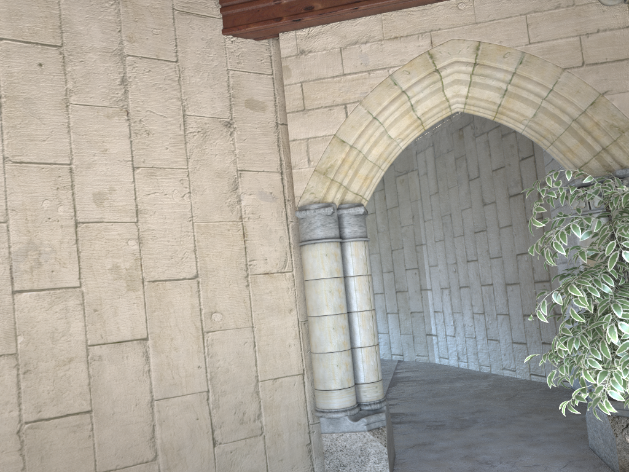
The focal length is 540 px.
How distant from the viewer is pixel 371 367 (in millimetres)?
3527

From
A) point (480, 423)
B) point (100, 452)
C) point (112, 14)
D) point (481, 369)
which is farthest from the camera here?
point (481, 369)

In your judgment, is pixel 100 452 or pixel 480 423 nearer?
pixel 100 452

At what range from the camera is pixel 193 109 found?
3.40 meters

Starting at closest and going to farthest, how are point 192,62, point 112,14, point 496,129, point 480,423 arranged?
1. point 112,14
2. point 192,62
3. point 480,423
4. point 496,129

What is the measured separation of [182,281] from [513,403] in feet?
11.3

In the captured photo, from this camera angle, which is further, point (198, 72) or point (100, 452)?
point (198, 72)

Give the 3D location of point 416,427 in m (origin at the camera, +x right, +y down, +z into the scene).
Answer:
(0.85, 1.40, 4.58)

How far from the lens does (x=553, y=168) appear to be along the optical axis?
5307 mm

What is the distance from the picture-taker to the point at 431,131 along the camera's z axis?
7727 millimetres

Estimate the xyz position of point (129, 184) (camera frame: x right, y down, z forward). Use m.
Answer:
(-1.07, -0.44, 3.15)

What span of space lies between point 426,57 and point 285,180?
119 cm

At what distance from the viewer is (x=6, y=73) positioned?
2.89m

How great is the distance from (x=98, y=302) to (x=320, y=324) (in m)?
1.31

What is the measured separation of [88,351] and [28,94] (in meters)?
1.42

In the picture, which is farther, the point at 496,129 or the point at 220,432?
the point at 496,129

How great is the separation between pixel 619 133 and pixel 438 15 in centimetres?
130

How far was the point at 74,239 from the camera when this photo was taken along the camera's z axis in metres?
2.97

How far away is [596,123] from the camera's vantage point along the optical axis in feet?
10.5

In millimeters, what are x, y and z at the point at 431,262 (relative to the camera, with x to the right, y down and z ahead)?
(1723, 20, 8012)

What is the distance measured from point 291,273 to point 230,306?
0.49m

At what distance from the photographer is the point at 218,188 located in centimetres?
343

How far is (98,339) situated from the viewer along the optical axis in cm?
298
